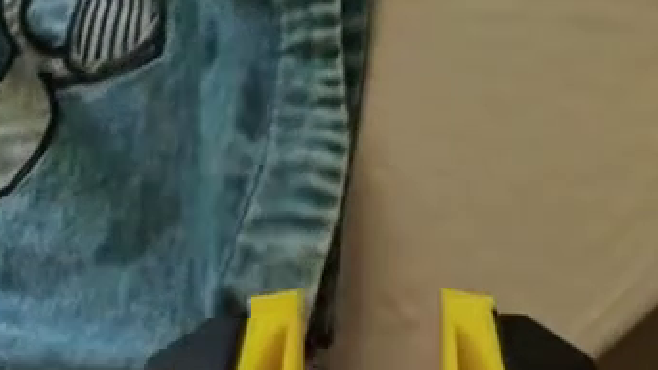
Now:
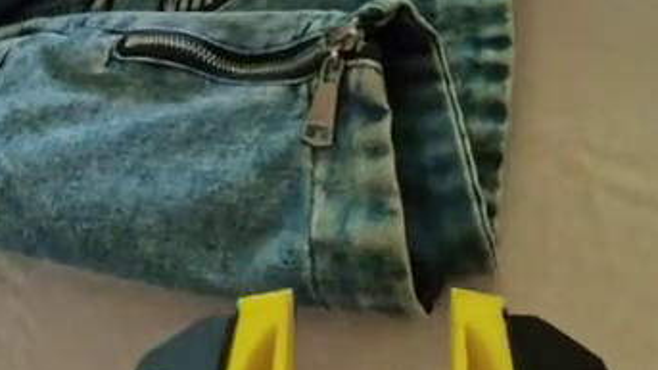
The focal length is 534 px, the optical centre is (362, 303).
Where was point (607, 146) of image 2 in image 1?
[447, 2]
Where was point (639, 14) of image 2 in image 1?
out of view
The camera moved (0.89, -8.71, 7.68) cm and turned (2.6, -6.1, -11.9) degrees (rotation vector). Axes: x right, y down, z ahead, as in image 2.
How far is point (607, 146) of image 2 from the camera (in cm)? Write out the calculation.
Same point in image 1: (447, 2)
Lens distortion: too large to triangulate
Depth by eye ~ 23.5 cm
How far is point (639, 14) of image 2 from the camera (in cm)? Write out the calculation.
Same point in image 1: out of view, so can't triangulate
Depth by eye ~ 24.6 cm
